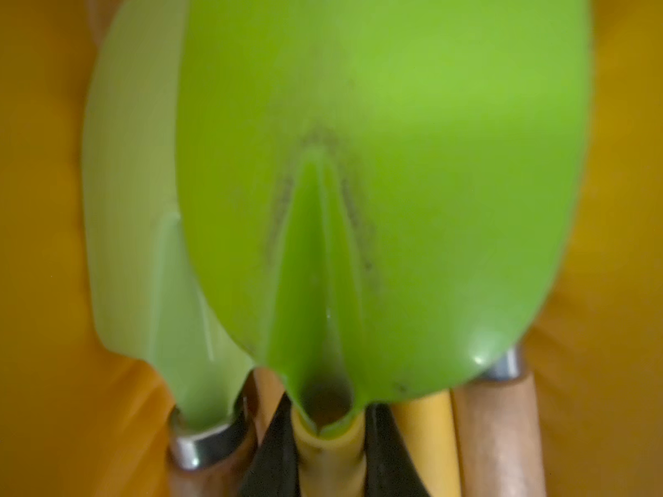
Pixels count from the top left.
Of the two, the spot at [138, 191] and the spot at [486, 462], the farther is the spot at [486, 462].
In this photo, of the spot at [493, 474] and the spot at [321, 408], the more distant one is the spot at [493, 474].
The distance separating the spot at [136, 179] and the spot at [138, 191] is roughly 0.3 centimetres.
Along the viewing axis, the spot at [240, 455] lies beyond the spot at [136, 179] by 2.4 centimetres.
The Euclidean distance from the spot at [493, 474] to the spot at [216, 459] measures 9.6 centimetres.
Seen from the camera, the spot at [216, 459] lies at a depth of 8.9 centimetres.
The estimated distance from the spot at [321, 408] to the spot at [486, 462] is 7.0 centimetres.
